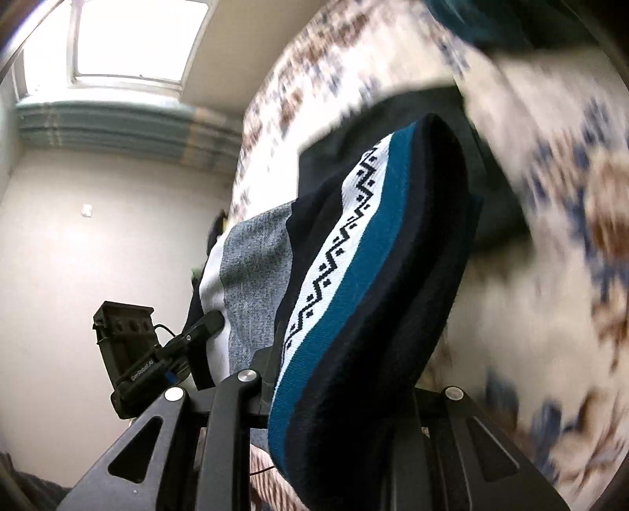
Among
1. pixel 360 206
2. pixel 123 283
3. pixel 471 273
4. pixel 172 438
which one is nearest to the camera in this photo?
pixel 172 438

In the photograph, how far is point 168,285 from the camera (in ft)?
5.525

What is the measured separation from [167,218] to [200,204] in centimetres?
31.8

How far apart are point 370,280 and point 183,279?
201.0 cm

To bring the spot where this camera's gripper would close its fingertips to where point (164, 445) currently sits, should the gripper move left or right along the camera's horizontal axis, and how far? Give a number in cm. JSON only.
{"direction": "left", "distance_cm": 4.1}

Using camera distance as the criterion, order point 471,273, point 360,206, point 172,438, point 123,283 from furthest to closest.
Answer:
point 123,283 → point 471,273 → point 360,206 → point 172,438

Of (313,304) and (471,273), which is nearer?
(313,304)

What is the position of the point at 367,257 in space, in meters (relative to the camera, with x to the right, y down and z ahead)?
(0.014, -0.003, 0.063)

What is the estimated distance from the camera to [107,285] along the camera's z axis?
1389mm

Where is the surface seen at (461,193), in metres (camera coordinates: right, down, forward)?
(0.045, -0.022, 0.062)

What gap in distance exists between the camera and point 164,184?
1.718m

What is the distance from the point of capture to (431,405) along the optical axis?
66mm

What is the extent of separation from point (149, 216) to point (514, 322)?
218.7 cm

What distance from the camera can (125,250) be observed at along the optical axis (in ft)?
4.941

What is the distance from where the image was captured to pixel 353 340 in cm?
5.6

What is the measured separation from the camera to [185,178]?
6.002 feet

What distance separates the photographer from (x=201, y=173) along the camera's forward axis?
1914 mm

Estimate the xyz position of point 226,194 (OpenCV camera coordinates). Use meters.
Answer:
(-0.800, -0.652, 2.021)

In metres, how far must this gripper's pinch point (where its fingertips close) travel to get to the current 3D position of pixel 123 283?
2.024

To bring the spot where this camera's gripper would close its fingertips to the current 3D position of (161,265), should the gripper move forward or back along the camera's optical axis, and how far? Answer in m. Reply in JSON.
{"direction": "forward", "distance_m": 1.538}

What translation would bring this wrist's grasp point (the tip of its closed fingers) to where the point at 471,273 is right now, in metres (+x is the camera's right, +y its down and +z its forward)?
(0.154, -0.030, 0.077)

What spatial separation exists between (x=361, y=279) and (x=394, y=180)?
30 millimetres

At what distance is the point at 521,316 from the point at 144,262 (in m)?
2.111

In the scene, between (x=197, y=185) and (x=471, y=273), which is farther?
(x=197, y=185)

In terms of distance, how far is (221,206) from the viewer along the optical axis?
1.990m
